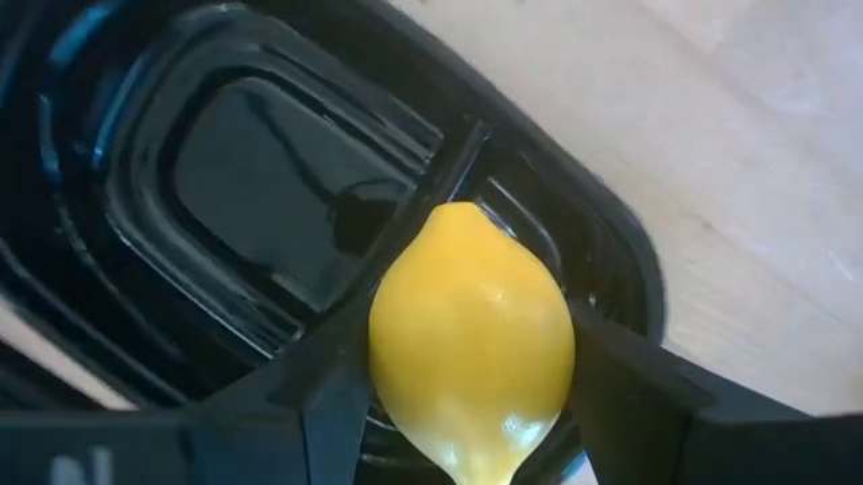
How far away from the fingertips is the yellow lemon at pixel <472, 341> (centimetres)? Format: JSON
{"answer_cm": 2.5}
